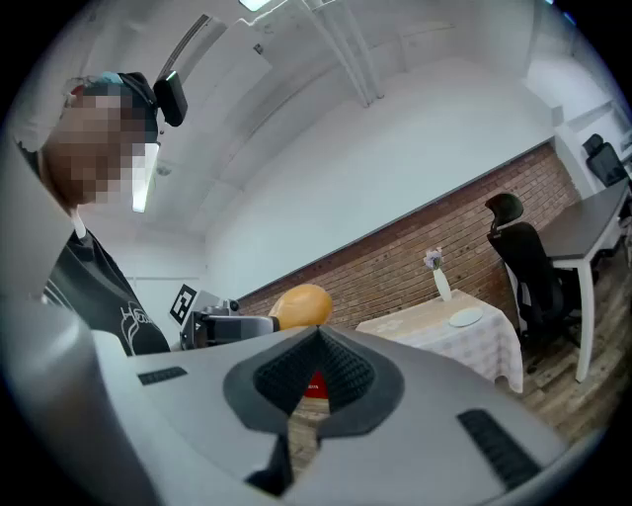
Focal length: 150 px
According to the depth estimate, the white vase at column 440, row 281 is 77.6 cm from the camera.
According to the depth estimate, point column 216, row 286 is 249.5 cm from the camera.
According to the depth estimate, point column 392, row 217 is 113.1 cm from the camera.
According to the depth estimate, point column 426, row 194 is 100.0 cm from the camera.
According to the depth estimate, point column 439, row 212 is 104.1 cm from the camera.
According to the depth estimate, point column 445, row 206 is 101.4 cm from the camera.
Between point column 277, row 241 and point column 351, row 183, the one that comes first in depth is point column 351, row 183.
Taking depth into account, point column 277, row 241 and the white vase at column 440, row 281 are 159.9 cm apart.
